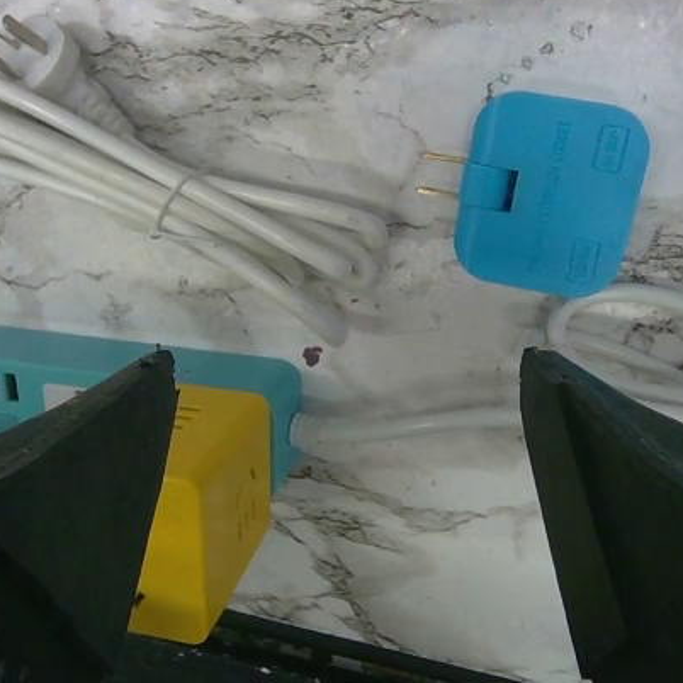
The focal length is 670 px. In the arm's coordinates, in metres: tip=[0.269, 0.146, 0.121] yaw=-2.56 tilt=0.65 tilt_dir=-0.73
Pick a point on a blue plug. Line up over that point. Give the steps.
Blue plug: pixel (554, 165)
Going straight down, the gripper lands at: (418, 263)
Error right in the image ≈ 0.048 m
Error up in the image ≈ 0.038 m
Image right, in the arm's axes = (cos(yaw), sin(yaw)) = (cos(-2.56), sin(-2.56)) = (-0.836, -0.549)
Image up, in the arm's axes = (-sin(yaw), cos(yaw)) = (0.549, -0.836)
Move = error right * image right + error up * image up = 0.048 * (-0.836, -0.549) + 0.038 * (0.549, -0.836) = (-0.019, -0.058) m
Target = tip + move = (0.269, 0.146) + (-0.019, -0.058) = (0.250, 0.088) m
Distance to move = sqrt((-0.019)^2 + (-0.058)^2) = 0.061 m
Lined up before the move (within 0.02 m)? 0.061 >= 0.02, so no
